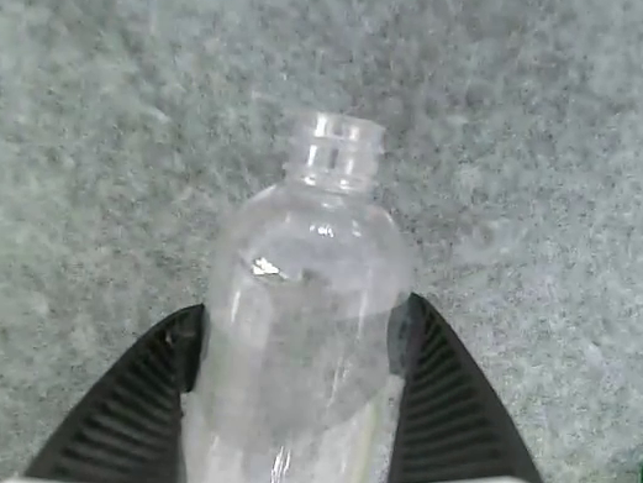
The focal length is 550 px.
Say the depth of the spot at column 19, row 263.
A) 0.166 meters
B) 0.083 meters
A

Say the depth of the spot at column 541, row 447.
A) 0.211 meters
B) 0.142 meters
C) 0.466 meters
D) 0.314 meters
A

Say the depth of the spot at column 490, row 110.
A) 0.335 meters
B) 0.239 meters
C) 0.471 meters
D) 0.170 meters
D

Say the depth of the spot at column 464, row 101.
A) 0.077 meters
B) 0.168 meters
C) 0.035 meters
B

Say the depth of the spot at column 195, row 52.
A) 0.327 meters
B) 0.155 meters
B

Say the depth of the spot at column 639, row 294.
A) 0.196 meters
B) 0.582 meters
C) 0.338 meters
A

